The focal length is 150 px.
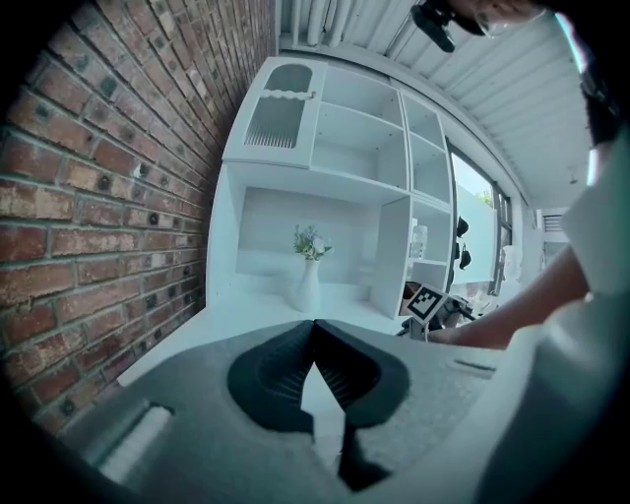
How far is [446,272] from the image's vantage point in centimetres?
55.2

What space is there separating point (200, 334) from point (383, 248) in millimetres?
764

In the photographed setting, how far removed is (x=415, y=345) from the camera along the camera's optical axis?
63 millimetres

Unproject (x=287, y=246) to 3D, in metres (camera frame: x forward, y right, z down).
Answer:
(0.760, -0.133, -0.009)

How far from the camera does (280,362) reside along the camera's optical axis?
67 millimetres

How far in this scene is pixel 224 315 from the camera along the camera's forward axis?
41.3 cm

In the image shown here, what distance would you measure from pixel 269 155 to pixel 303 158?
0.11 meters

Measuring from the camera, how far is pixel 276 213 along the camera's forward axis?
74.1 cm

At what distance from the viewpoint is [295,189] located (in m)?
0.66

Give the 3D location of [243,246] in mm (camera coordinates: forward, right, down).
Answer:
(726, -362, -9)

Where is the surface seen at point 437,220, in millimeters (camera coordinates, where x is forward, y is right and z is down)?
(620, 630, -139)

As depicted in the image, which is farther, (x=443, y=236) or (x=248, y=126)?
(x=443, y=236)

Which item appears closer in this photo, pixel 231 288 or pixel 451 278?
pixel 231 288

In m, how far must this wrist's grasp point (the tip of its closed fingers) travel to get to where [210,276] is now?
0.47

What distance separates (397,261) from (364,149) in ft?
2.04

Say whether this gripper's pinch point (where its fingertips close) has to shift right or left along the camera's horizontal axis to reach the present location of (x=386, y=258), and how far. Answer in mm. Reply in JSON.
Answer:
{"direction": "right", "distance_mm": 326}

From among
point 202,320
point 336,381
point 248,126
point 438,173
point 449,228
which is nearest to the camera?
point 336,381

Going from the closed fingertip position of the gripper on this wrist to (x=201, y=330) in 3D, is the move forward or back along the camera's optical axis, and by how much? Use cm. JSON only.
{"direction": "forward", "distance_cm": 20.1}

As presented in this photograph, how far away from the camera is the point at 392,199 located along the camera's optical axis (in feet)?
1.96

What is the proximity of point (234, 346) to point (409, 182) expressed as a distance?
692mm

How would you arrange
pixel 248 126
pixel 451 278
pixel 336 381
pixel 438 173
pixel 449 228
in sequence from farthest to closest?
pixel 451 278
pixel 438 173
pixel 449 228
pixel 248 126
pixel 336 381

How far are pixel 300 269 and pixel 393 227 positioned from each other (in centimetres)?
49.6

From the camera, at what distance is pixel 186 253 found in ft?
1.53

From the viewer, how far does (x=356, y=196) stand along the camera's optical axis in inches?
25.35

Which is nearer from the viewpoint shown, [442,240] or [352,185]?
[352,185]

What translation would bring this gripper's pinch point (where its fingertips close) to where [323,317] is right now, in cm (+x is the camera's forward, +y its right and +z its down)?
(40.2, 2.8, 20.0)

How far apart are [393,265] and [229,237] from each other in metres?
0.69
